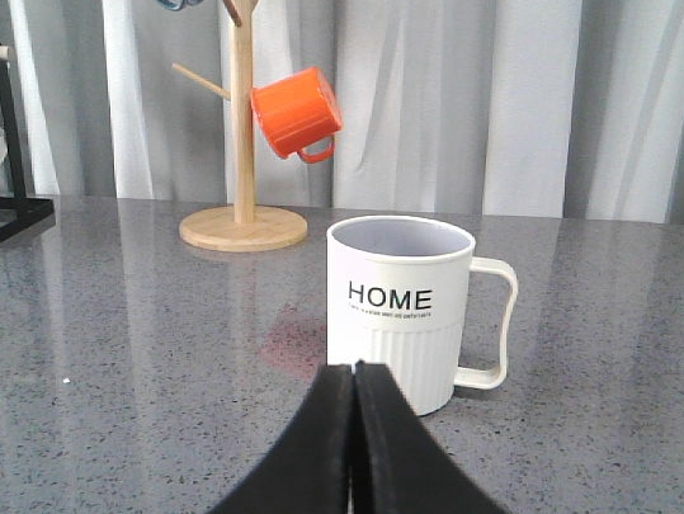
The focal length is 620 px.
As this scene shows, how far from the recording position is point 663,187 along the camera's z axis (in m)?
0.741

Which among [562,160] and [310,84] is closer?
[310,84]

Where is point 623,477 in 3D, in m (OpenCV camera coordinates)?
(0.139, 0.109, 0.309)

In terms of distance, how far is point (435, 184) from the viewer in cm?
75.5

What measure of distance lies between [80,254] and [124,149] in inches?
8.92

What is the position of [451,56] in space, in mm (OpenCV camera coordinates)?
(122, -225, 702)

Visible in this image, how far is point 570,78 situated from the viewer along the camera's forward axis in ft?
2.264

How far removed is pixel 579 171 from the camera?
75.6 cm

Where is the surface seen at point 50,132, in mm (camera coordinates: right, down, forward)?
(-352, -150, 765)

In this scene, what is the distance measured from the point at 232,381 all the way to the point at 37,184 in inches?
21.33

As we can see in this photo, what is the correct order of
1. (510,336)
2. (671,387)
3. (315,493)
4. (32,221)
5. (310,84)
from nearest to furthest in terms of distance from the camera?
(315,493) → (671,387) → (510,336) → (310,84) → (32,221)

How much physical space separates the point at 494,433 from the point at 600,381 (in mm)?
101

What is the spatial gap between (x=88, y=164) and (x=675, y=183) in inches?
28.58

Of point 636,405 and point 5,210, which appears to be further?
point 5,210

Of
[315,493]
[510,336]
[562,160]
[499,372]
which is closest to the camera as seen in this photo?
[315,493]

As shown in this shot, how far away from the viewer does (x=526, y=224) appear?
28.68 inches

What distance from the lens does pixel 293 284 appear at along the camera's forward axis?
533 millimetres

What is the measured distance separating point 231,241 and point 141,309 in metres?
0.149

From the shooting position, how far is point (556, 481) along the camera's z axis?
305 millimetres

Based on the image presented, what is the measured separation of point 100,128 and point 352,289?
0.584 meters

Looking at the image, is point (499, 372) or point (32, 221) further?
point (32, 221)

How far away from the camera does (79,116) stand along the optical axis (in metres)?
0.783

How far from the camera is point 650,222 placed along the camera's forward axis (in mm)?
754
